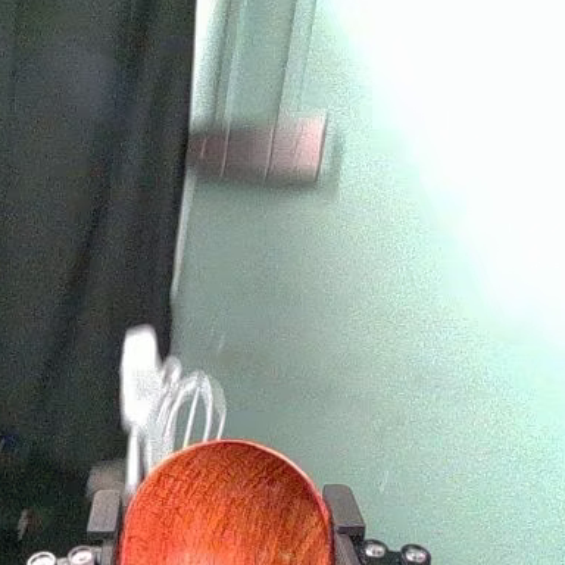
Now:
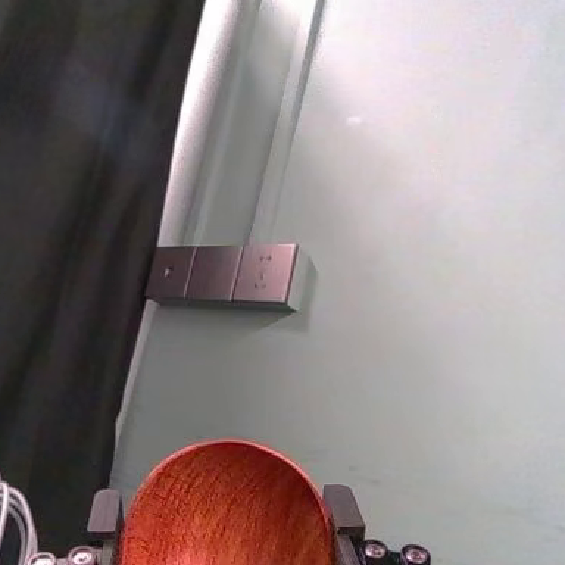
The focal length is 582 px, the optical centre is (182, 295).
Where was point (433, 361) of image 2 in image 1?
[446, 219]
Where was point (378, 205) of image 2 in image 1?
[401, 75]
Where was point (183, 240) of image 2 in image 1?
[216, 112]
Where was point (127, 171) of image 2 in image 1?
[156, 46]
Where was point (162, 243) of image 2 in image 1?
[197, 116]
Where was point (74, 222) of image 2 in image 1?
[115, 105]
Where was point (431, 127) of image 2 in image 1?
out of view
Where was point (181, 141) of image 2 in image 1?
[203, 5]
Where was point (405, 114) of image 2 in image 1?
out of view
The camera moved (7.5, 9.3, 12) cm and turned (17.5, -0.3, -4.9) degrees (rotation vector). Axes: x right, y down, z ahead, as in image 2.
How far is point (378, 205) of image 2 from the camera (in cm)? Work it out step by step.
In image 1: (401, 75)
Lens distortion: small
With the camera's turn undone = (401, 75) rotated by (-17.5, 0.3, 4.9) degrees = (401, 280)
Disparity in y = 280 - 205 = 75 px
Pixels from centre = 280 - 295 = -15 px
Depth = (focal length * move down - pixels from centre * move ahead) / disparity = (582 * 9.3 - (-15) * 12) / 75 = (5412.6 - (-180)) / 75 = 5592.6 / 75 = 74.6 cm
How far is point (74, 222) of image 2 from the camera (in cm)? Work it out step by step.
In image 1: (115, 105)
Lens distortion: small
With the camera's turn undone = (115, 105) rotated by (-17.5, 0.3, 4.9) degrees = (130, 284)
Disparity in y = 284 - 222 = 62 px
Pixels from centre = 284 - 295 = -11 px
Depth = (focal length * move down - pixels from centre * move ahead) / disparity = (582 * 9.3 - (-11) * 12) / 62 = (5412.6 - (-132)) / 62 = 5544.6 / 62 = 89.4 cm
